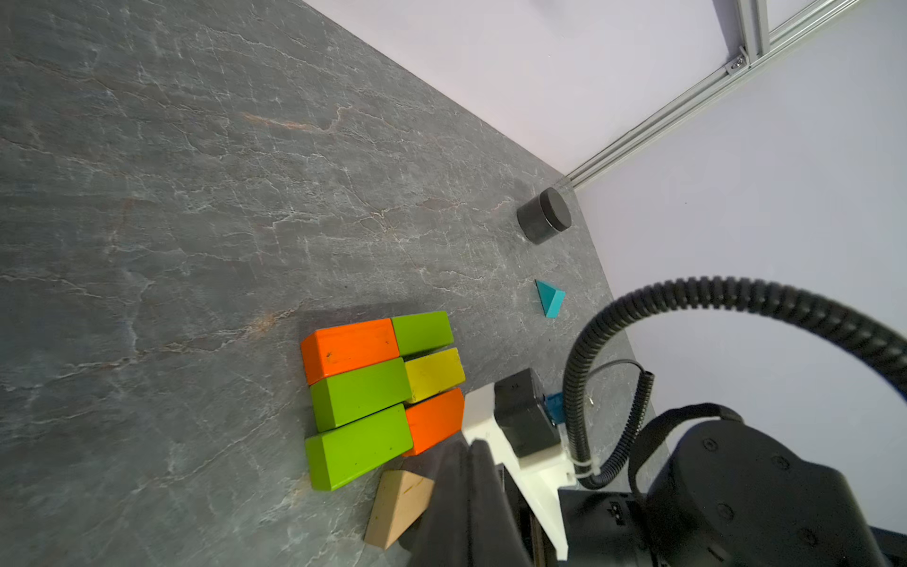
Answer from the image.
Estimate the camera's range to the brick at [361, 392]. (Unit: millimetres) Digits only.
215
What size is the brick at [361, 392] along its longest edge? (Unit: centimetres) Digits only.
6.7
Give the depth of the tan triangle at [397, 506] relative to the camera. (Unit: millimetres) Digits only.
205
